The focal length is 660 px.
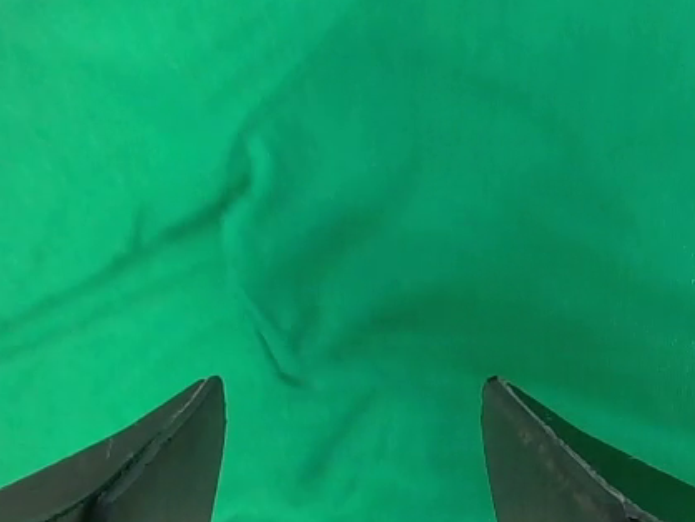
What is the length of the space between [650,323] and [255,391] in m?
0.124

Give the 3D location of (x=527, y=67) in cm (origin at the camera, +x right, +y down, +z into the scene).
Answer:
(4.6, -4.9, 16.9)

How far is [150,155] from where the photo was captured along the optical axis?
210 mm

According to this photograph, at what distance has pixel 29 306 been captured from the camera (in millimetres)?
241

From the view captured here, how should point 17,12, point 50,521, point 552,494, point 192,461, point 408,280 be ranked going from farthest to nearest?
point 17,12 → point 408,280 → point 192,461 → point 552,494 → point 50,521

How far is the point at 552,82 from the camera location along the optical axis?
16.8 cm

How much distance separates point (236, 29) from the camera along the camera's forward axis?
19.3 cm

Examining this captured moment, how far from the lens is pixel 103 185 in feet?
0.715

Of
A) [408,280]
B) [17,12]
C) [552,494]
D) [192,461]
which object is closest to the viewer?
[552,494]

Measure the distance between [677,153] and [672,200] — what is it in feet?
0.037

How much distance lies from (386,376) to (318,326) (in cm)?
2.6

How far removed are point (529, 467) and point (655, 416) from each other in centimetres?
9.1

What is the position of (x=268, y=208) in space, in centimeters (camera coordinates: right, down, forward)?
(-2.4, -1.6, 20.1)

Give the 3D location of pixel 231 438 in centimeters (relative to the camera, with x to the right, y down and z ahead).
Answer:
(-4.0, 6.2, 22.6)

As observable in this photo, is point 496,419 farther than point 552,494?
Yes

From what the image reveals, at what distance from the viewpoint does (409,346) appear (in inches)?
7.72

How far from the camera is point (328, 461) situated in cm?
21.4

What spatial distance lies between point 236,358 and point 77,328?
0.210 ft

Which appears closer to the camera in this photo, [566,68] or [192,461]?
[192,461]

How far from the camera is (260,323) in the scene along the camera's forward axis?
8.31 inches

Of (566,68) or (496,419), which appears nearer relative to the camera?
(496,419)

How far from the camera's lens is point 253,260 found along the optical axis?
206 mm
